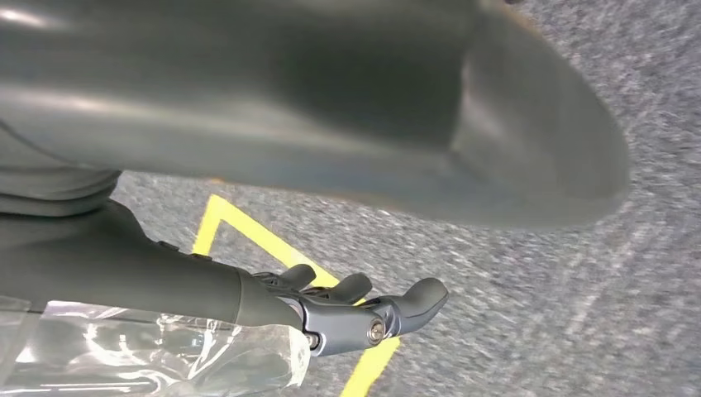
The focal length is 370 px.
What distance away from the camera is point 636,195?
22.63 inches

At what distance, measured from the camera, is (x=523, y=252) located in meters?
0.65

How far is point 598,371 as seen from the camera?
1.990 ft

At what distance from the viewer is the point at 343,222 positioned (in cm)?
81.2

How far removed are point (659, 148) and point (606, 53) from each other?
170 millimetres

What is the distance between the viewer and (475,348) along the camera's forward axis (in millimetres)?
694

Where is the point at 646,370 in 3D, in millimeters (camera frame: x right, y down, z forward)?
(468, 273, 580)

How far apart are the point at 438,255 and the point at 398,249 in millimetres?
83

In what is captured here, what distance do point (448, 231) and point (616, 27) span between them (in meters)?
0.43

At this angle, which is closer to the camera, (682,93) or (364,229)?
(682,93)

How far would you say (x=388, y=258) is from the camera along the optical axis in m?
0.77

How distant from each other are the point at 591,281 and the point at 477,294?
0.611 feet

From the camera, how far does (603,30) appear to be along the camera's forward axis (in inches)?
23.20

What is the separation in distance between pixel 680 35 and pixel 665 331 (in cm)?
45.0

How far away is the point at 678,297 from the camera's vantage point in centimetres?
56.0

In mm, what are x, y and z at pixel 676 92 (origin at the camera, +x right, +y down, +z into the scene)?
(492, -159, 553)

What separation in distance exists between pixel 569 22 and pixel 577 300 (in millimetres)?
463

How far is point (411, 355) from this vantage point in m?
0.75

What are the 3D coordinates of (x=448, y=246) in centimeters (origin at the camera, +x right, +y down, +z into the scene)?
(18.9, 9.5, 71.2)

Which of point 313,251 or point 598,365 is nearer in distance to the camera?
point 598,365

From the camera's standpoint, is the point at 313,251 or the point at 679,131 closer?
the point at 679,131
